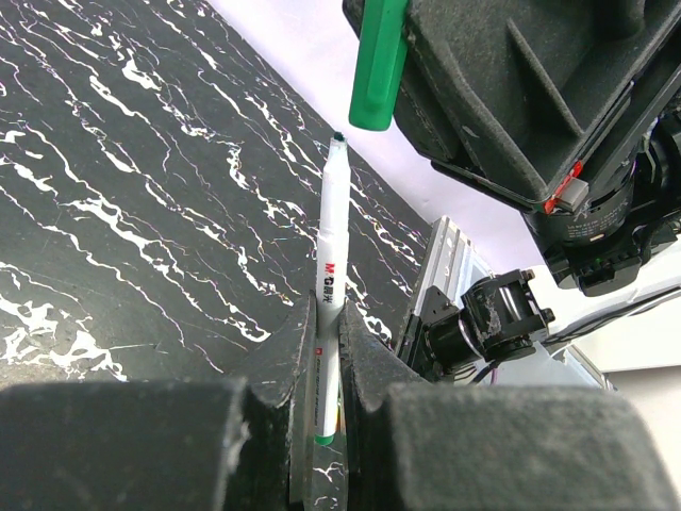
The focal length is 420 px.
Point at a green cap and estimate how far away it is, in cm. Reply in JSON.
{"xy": [381, 55], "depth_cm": 9.3}
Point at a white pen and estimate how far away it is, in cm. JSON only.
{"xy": [332, 238], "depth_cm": 12.6}
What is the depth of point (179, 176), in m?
0.41
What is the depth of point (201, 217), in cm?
40.2
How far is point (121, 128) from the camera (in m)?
0.39
